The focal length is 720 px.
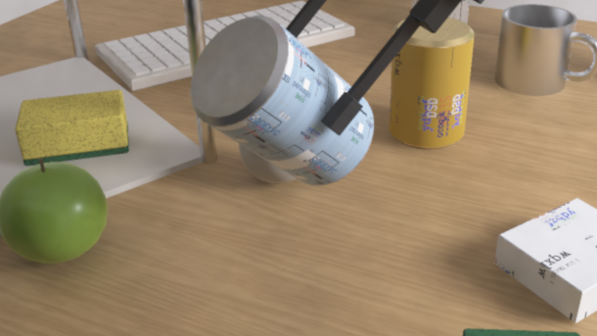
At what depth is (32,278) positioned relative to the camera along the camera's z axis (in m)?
0.54

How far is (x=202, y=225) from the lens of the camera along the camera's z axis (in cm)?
58.5

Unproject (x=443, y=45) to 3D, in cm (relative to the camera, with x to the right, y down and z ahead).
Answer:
(12.7, -10.7, 62.0)

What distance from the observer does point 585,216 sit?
53.2 centimetres

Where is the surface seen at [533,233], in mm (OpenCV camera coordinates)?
(172, 48, 517)

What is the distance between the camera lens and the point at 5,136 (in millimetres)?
710

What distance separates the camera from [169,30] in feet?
3.01

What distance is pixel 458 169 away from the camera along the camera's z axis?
0.65m

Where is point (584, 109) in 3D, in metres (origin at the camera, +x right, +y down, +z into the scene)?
(0.301, -0.062, 0.741)

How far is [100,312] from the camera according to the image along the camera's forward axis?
0.50m

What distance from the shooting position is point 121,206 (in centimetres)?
61.2

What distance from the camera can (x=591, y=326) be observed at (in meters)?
0.47
